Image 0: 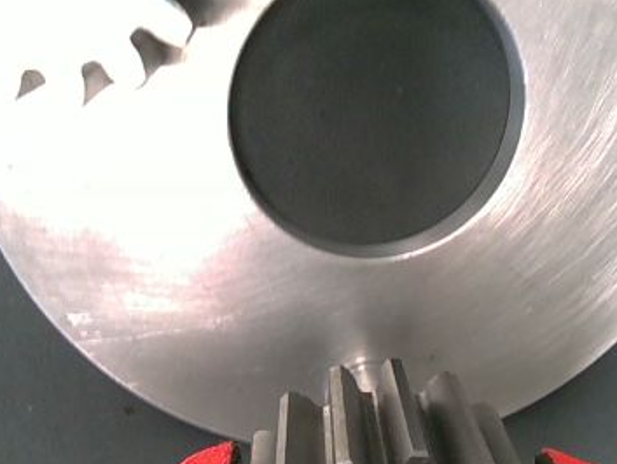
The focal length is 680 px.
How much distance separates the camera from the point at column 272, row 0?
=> 11.2 cm.
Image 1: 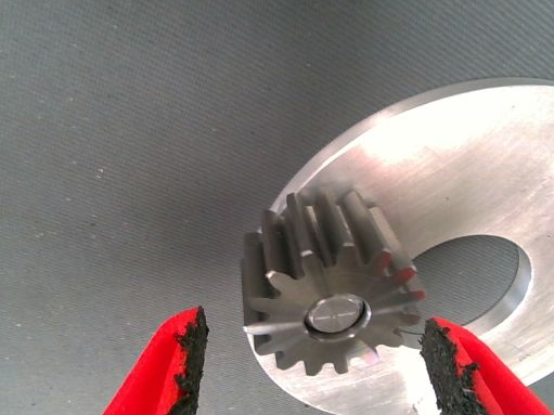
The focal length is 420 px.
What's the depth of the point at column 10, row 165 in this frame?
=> 10.0 cm.
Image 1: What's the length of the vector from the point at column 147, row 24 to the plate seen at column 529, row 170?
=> 9.9 cm.
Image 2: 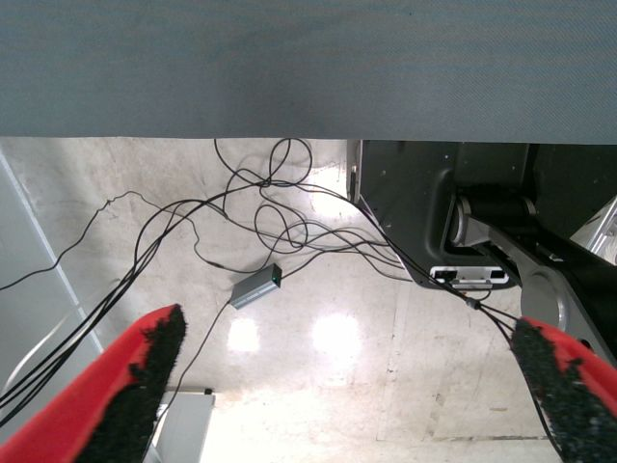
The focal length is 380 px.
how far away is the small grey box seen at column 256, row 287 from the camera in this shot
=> 137.5 cm.
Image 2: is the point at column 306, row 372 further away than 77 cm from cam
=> Yes.
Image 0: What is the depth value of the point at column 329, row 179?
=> 12.7 cm.
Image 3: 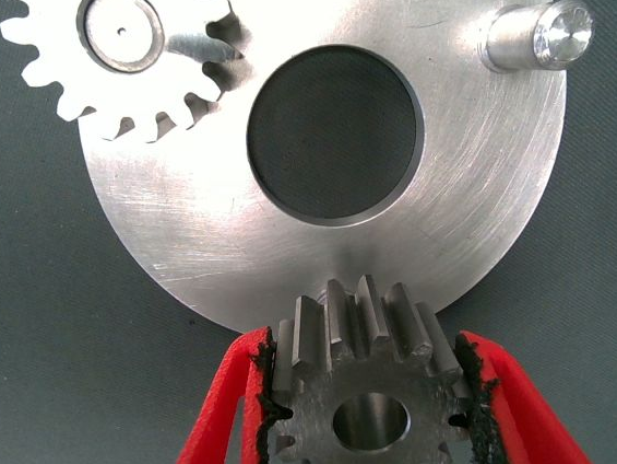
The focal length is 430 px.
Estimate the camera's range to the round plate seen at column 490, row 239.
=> 13.7 cm.
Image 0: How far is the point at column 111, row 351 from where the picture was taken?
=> 12.7 cm.
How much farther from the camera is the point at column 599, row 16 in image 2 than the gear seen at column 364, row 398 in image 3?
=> 8.9 cm.
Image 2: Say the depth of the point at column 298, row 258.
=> 141.3 cm.
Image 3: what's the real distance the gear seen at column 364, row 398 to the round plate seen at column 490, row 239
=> 7.5 cm.
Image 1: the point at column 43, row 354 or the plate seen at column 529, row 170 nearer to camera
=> The plate seen at column 529, row 170.
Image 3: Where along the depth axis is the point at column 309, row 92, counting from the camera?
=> 12.2 cm.
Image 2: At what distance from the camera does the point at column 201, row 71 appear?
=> 19.5 cm.
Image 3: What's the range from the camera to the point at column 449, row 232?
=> 13.5 cm.
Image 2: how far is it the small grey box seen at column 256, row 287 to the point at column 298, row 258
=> 18.7 cm.
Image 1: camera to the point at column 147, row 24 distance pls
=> 8.8 cm.
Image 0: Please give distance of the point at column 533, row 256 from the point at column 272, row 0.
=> 6.6 cm.
